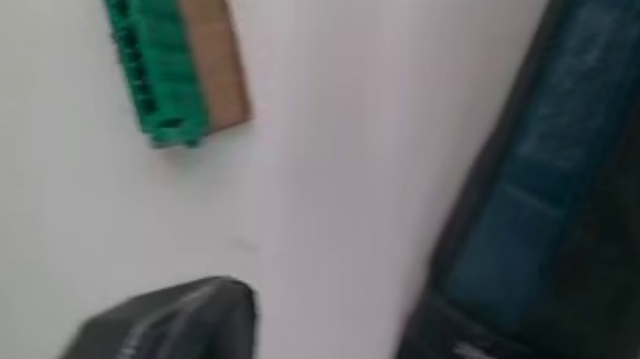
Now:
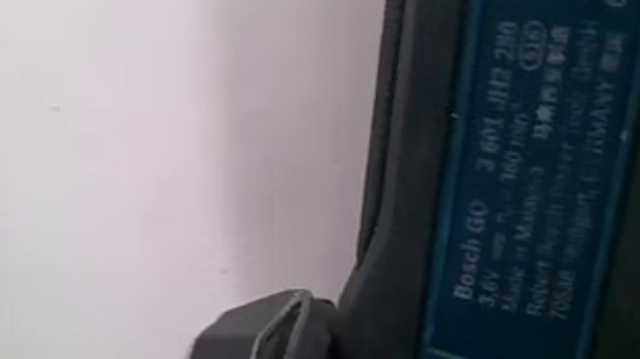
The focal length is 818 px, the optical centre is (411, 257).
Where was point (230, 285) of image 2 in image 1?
hidden
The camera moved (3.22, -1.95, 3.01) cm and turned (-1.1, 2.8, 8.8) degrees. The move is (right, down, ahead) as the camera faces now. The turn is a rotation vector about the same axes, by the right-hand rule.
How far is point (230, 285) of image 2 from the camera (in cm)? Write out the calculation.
Match in image 1: hidden, so can't triangulate
Estimated depth ≈ 12.7 cm
